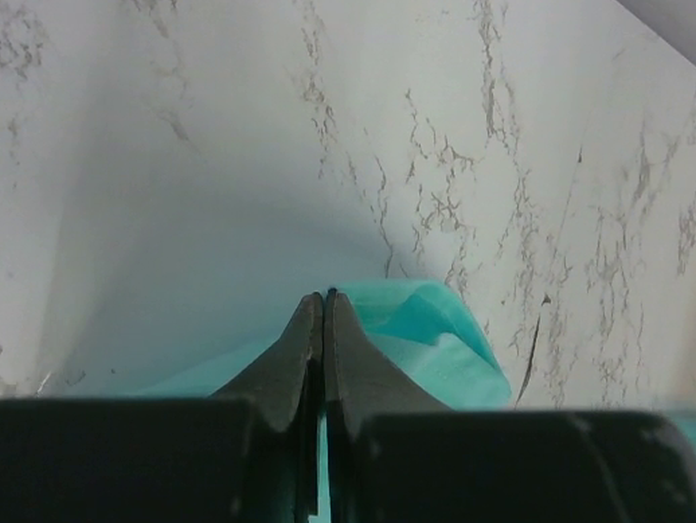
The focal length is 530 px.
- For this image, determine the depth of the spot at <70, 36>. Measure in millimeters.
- approximately 155 mm
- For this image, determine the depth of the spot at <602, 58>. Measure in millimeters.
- approximately 298 mm
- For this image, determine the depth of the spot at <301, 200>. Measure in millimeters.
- approximately 210 mm
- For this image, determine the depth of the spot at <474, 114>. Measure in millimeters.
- approximately 252 mm
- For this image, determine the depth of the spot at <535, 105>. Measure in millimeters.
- approximately 274 mm
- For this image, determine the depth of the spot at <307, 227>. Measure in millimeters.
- approximately 213 mm
